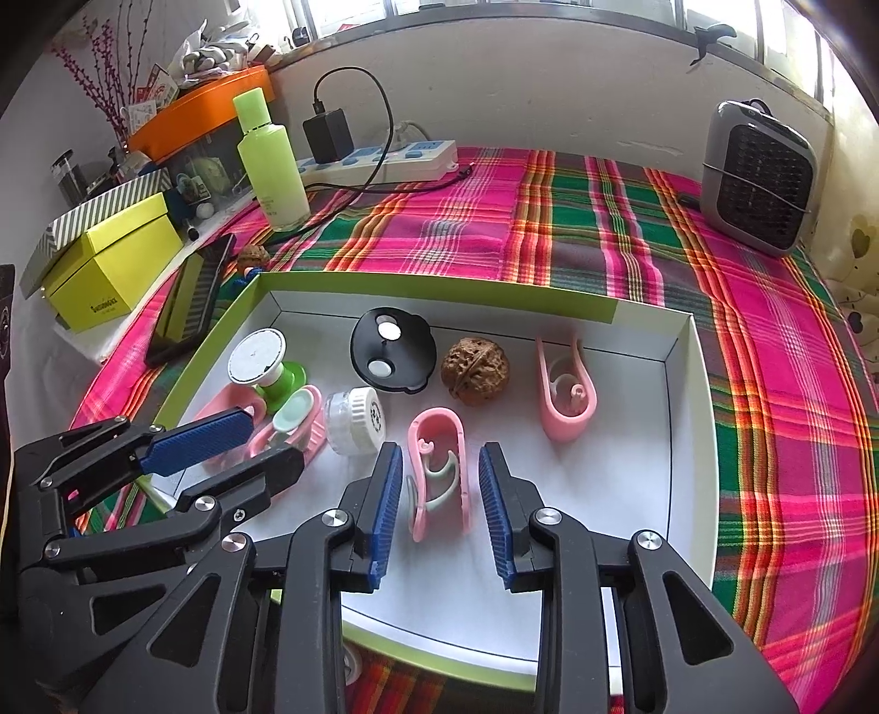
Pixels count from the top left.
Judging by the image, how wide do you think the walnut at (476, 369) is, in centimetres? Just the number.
2.8
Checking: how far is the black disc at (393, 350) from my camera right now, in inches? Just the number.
6.0
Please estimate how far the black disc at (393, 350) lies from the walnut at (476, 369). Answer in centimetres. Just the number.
4.2
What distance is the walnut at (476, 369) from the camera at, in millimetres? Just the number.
132
